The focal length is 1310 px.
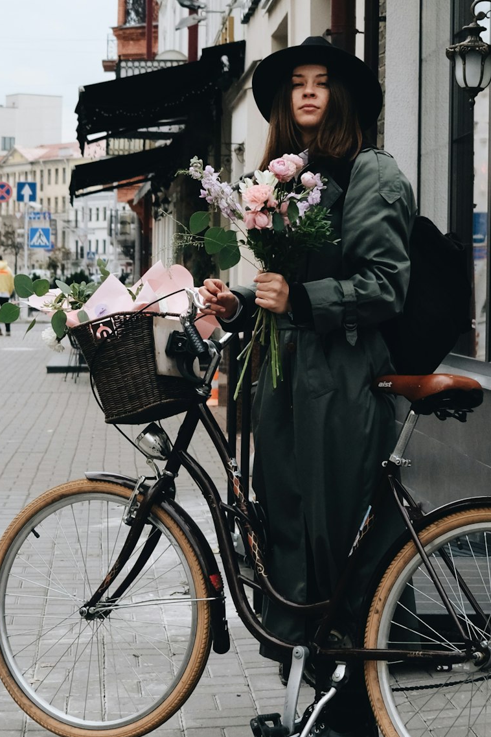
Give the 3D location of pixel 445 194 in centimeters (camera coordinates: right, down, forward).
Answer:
(125, -109, 820)

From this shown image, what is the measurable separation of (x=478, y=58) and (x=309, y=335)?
3.26 metres

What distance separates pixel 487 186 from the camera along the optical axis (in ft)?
24.0

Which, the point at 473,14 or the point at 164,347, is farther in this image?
the point at 473,14

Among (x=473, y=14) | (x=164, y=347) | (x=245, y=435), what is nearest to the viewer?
(x=164, y=347)

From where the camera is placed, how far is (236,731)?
163 inches

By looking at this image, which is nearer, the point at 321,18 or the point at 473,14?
the point at 473,14

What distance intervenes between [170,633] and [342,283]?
46.4 inches

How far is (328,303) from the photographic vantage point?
3.52m

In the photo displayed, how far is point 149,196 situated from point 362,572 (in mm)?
29460

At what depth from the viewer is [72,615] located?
13.3ft

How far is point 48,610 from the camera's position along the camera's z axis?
403 centimetres

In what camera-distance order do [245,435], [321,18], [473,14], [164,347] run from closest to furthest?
[164,347]
[245,435]
[473,14]
[321,18]

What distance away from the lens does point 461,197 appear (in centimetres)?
788

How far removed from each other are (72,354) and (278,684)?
15.4m

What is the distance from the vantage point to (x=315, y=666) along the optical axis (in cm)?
375

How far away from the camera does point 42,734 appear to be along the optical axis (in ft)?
13.4

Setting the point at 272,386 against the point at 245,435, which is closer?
the point at 272,386

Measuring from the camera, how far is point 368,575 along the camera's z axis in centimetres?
366

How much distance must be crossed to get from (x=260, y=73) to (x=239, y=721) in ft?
6.70

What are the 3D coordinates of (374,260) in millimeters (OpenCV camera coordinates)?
(349, -291, 3544)

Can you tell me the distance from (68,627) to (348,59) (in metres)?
1.90

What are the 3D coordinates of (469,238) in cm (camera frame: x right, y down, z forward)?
(134, -78, 788)
